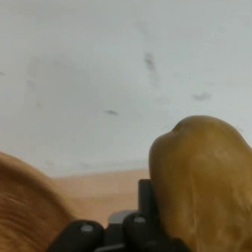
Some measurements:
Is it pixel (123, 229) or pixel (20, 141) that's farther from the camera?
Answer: It would be pixel (20, 141).
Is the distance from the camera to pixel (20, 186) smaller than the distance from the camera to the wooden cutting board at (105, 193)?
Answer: Yes
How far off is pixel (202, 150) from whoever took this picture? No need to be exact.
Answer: Depth: 15 centimeters.
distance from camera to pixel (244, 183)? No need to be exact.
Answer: The depth is 14 centimeters.
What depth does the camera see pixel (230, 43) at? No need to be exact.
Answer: I'd say 43 centimeters.
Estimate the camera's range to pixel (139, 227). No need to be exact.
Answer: That's 13 centimeters.
